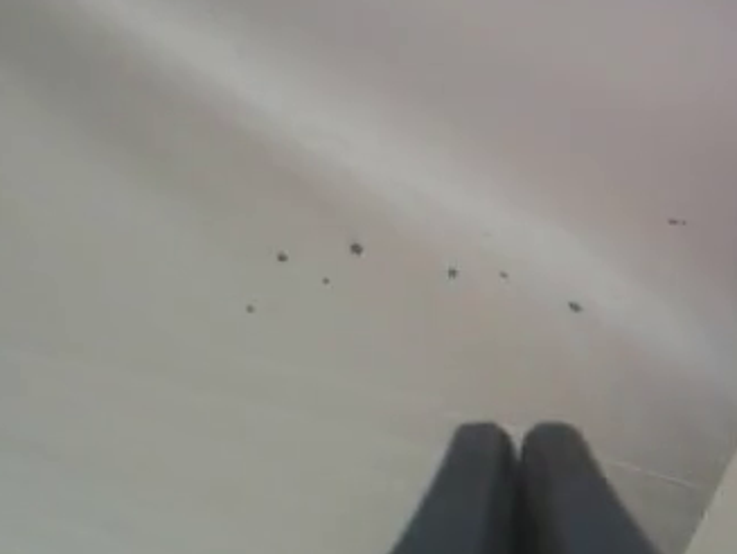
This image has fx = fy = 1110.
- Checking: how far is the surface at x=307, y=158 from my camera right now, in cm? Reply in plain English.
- The z-distance from the camera to the surface at x=307, y=158 is 89.4 centimeters.
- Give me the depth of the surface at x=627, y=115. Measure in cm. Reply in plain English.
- The z-distance from the camera to the surface at x=627, y=115 is 81.3 centimeters.
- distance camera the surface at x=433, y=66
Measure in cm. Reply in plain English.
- Relative to the camera, the surface at x=433, y=66 sits at a depth of 83.0 centimeters.
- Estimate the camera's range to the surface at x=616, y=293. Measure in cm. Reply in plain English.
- In this image, the depth of the surface at x=616, y=293 is roughly 89.4 centimeters.
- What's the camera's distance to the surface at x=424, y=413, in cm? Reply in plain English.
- Seen from the camera, the surface at x=424, y=413 lies at a depth of 99.9 centimeters.
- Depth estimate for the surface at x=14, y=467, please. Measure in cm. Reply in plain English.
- The surface at x=14, y=467 appears at a camera distance of 112.2 centimeters.
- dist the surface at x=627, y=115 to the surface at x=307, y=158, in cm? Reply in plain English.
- The actual distance between the surface at x=627, y=115 and the surface at x=307, y=158 is close to 25.7 centimeters.
